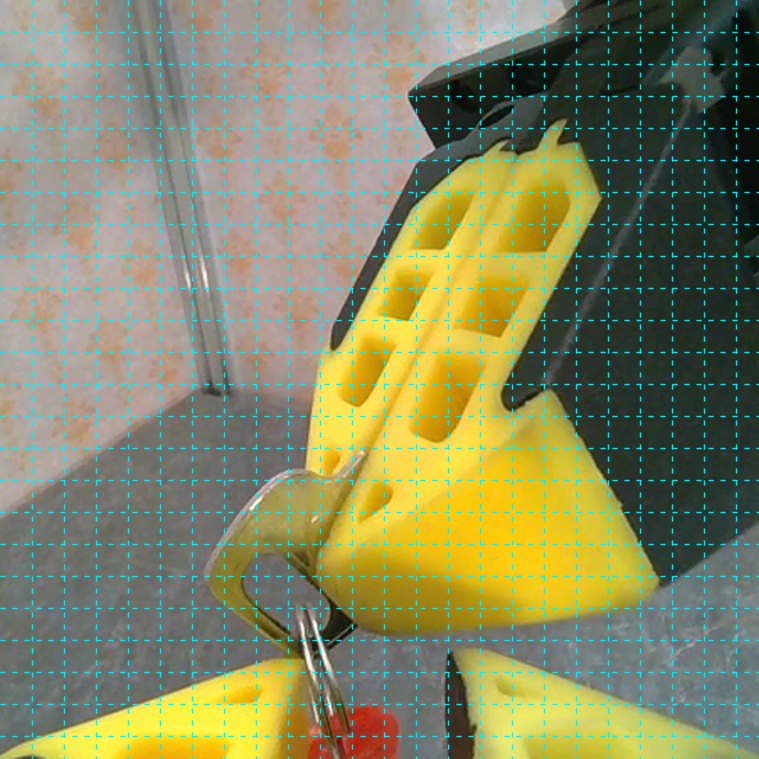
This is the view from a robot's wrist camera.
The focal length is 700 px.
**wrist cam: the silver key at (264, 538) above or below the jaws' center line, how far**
up: 0.023 m

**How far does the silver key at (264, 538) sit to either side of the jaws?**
left: 0.014 m

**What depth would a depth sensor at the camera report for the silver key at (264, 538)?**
0.086 m

